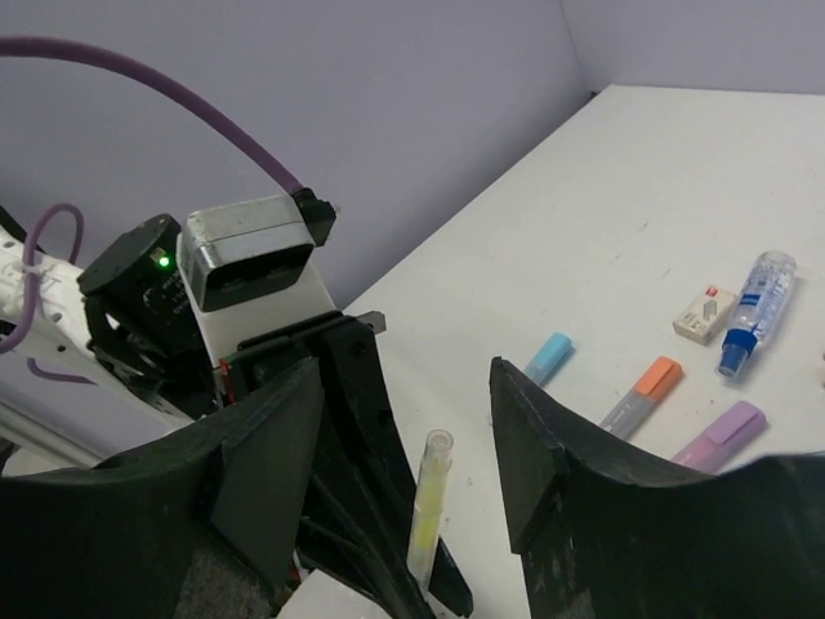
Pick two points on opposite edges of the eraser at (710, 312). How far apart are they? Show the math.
Real size ≈ 5.7 cm
Edges: (687, 337), (729, 292)
Size in pixels = √((729 - 687)² + (337 - 292)²) = 62 px
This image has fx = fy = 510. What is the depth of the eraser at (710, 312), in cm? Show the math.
Distance from the camera = focal length × real size / size in pixels = 510 × 5.7 / 62 = 46.9 cm
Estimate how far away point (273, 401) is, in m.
0.107
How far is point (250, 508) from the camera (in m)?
0.091
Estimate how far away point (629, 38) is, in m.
0.764
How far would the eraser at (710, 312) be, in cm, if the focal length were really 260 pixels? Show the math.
Distance from the camera = focal length × real size / size in pixels = 260 × 5.7 / 62 = 23.9 cm
